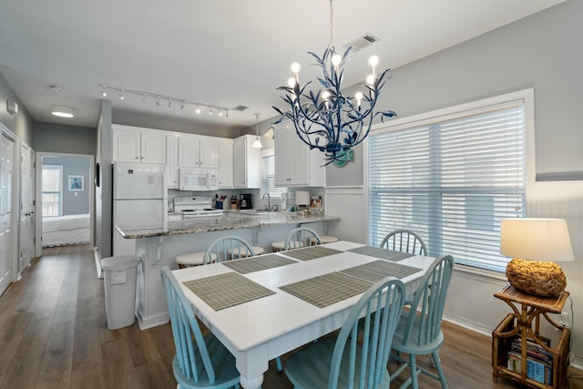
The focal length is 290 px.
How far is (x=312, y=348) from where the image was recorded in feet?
4.95

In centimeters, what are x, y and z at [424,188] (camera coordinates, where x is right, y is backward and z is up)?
(139, -304, 7)

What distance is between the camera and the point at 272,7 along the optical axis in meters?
2.16

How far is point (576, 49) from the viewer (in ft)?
6.75

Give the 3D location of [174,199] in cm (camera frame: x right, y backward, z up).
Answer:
(-220, -543, -10)

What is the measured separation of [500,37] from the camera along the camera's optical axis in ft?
7.95

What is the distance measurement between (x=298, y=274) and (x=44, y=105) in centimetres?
509

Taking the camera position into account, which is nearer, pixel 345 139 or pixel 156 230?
pixel 345 139

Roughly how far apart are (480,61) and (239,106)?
10.7 ft

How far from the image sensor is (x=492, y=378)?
1.95m

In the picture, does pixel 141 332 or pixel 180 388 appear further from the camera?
pixel 141 332

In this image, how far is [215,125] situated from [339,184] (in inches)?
127

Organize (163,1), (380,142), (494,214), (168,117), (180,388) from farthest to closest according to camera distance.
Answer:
(168,117)
(380,142)
(494,214)
(163,1)
(180,388)

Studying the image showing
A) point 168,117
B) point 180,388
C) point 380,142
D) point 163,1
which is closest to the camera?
point 180,388

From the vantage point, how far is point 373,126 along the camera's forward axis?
3488 mm

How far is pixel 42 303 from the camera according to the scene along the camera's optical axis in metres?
3.24

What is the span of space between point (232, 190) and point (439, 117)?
442 cm

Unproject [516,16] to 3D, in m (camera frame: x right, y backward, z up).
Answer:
(1.78, -2.28, 1.40)

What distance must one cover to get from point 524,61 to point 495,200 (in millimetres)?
1136

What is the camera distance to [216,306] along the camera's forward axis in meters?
1.32

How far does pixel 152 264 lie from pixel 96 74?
2.33 meters

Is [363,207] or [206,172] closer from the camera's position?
[363,207]

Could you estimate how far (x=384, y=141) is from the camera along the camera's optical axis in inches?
135
